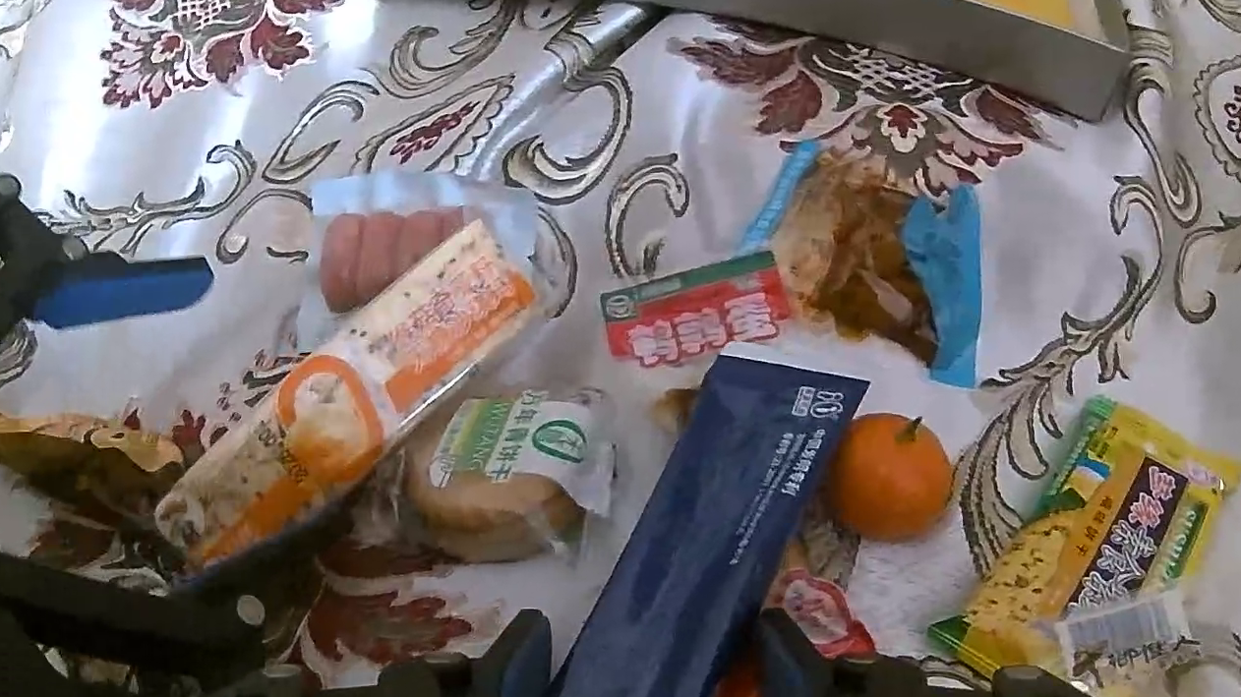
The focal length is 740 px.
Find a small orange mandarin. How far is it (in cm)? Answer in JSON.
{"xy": [891, 475], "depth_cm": 18.5}
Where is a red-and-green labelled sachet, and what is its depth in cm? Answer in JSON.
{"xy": [694, 320], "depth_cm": 24.0}
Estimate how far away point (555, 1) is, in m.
0.301
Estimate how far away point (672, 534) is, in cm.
15.6
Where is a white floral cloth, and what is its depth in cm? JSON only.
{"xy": [183, 60], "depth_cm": 27.5}
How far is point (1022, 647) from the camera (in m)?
0.155
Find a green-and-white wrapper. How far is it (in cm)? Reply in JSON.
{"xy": [512, 478], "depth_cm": 18.5}
